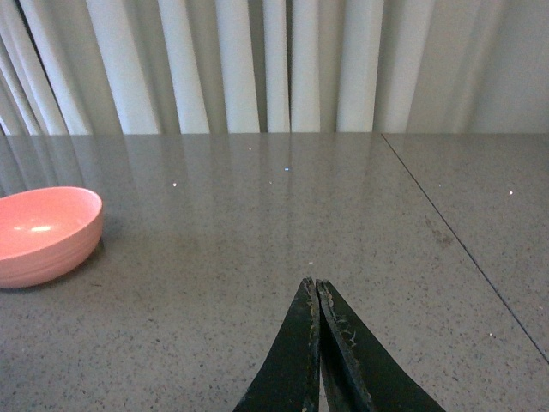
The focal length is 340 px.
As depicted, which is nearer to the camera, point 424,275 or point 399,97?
point 424,275

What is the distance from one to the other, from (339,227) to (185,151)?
37.3 centimetres

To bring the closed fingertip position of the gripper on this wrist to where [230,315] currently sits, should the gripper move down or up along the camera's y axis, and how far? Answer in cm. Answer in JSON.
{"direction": "down", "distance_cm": 7.0}

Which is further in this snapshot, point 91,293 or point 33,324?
point 91,293

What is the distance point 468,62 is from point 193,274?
2.230ft

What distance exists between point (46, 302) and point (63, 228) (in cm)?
10.6

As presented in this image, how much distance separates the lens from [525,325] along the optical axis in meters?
0.286

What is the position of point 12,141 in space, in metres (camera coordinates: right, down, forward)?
(-0.567, -0.149, 0.731)

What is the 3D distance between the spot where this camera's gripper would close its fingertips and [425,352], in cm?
21.6

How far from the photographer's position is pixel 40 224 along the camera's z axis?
389 millimetres

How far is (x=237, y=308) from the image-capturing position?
0.307m

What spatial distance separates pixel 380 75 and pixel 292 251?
49.0 cm

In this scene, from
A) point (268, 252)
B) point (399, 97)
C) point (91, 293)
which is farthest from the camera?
point (399, 97)

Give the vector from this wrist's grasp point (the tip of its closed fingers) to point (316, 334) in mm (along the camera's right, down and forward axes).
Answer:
(2, 6, -23)

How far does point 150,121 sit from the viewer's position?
727 mm

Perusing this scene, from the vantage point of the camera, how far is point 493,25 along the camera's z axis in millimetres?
640

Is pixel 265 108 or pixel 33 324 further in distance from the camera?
pixel 265 108

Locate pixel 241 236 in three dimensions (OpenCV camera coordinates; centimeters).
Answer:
(-4.0, 3.1, 40.7)

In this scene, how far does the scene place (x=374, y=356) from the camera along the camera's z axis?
0.222 ft

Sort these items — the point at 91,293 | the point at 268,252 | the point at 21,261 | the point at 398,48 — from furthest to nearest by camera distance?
the point at 398,48
the point at 268,252
the point at 91,293
the point at 21,261

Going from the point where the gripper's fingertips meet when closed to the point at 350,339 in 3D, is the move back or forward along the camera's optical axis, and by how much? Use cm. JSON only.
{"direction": "back", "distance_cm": 2.8}

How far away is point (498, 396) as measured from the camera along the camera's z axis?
0.234 metres

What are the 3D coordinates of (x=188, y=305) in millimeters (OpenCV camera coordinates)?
(-79, 87, 311)

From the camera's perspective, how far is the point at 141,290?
329 mm

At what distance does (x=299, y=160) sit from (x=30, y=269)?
430 millimetres

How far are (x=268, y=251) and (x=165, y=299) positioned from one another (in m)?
0.119

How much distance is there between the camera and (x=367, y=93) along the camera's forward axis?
68.6 centimetres
